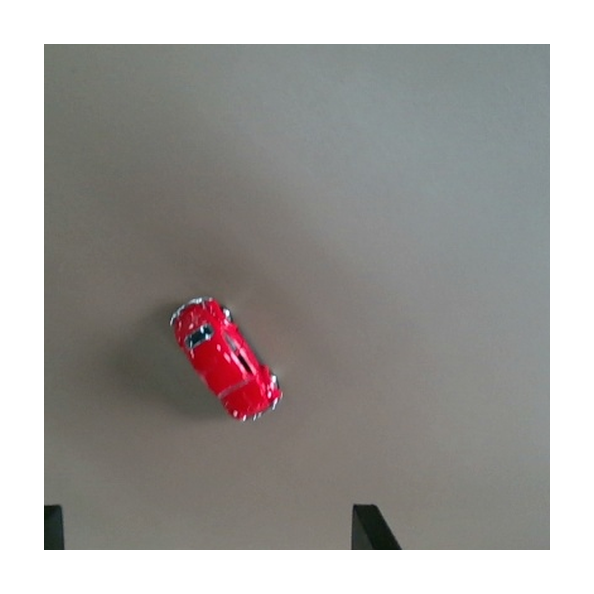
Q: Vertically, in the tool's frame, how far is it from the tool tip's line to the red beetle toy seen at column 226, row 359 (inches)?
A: Up by 0.9 in.
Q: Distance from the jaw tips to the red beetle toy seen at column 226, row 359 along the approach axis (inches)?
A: 7.7 in.
